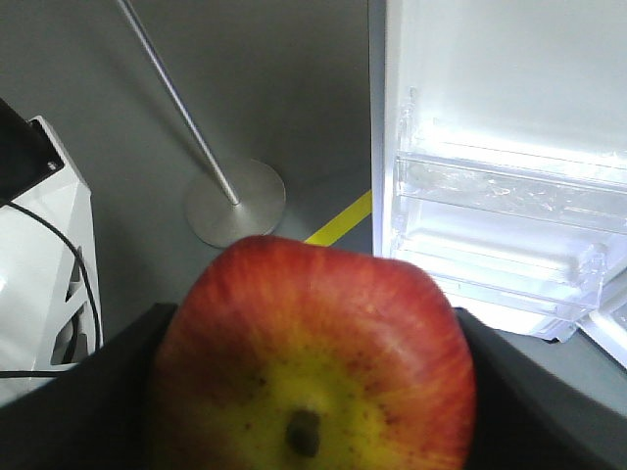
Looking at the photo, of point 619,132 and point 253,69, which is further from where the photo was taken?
point 253,69

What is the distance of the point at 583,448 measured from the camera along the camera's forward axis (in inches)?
2.53

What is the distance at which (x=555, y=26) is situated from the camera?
1.237 feet

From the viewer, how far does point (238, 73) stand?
5.175 feet

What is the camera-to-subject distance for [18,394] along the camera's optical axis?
460 mm

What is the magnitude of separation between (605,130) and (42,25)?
197.5cm

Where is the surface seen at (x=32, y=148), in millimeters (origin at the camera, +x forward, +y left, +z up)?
(595, 341, 82)

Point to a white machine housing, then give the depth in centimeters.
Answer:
(44,265), 56.9 centimeters

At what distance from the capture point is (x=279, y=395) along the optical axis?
3.40 inches

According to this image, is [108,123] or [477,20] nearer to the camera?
[477,20]

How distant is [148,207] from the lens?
1.358m

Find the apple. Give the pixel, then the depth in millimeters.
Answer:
(313, 363), 87 millimeters

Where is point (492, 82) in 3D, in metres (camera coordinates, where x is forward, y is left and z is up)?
(0.439, -0.162, 0.120)

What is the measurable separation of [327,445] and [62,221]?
60.7 cm

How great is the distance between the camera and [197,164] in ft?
4.633

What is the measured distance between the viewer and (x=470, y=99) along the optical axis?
46.3 centimetres

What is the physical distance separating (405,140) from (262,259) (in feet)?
1.434

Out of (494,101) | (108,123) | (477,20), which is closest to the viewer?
(477,20)

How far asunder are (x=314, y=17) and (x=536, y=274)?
126.0 centimetres
